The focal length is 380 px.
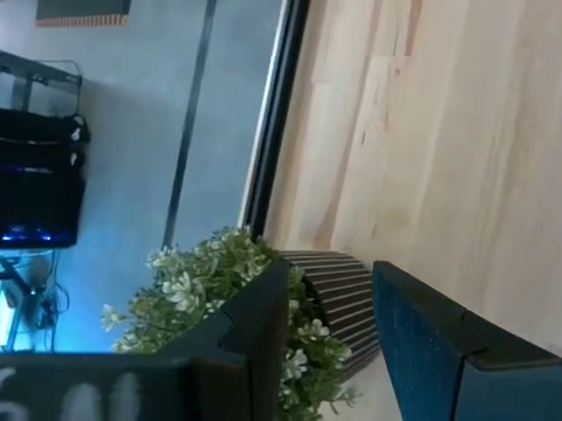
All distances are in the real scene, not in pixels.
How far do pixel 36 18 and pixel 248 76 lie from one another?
9.150 feet

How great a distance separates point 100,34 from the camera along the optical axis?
269.1 centimetres

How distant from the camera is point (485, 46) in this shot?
0.327 meters

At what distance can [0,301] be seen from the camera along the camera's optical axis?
310.0cm

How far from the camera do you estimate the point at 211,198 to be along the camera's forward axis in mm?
1850

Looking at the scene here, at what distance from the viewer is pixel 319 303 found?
0.277 m

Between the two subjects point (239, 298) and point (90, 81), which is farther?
point (90, 81)

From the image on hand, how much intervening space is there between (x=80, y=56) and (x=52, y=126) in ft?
2.110

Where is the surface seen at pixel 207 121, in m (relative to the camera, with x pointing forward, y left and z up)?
(1.910, 0.361, 0.445)

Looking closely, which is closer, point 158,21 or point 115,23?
point 158,21

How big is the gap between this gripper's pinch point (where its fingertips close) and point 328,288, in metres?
0.193

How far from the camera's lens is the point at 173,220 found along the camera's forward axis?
2031mm

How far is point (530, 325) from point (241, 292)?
0.304 metres

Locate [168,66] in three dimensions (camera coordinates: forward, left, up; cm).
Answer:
(216.6, 63.2, 81.3)

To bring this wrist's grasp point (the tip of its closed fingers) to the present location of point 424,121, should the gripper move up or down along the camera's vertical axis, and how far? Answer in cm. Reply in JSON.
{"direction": "up", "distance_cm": 10.6}

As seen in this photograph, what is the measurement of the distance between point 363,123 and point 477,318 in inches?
13.77

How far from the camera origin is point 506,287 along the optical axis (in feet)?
0.997

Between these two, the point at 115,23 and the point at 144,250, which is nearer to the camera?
the point at 144,250

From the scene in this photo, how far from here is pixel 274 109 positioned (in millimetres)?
459

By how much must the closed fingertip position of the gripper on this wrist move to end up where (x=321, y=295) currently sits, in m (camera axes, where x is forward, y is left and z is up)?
(0.173, -0.014, -0.043)

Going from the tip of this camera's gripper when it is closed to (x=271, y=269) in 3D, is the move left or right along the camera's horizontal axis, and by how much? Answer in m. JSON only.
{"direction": "left", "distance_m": 0.018}

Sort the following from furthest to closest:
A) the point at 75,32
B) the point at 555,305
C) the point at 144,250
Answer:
the point at 75,32 → the point at 144,250 → the point at 555,305

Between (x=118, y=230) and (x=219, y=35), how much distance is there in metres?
1.297

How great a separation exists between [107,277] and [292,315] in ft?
8.095

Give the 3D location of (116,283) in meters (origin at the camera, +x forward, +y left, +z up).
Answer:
(2.350, 0.997, -0.446)

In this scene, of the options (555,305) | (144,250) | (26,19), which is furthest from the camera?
(26,19)

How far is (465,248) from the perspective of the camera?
1.069 ft
